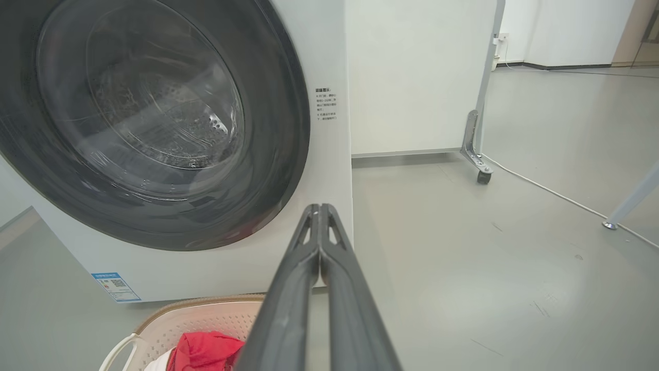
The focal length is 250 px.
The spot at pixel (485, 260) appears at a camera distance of 28 inches.
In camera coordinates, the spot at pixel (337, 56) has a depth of 14 inches.
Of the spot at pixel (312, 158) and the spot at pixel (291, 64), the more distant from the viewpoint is the spot at pixel (312, 158).
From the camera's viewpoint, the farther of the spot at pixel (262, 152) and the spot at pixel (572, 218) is the spot at pixel (572, 218).
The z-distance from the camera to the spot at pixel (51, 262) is 33 inches.
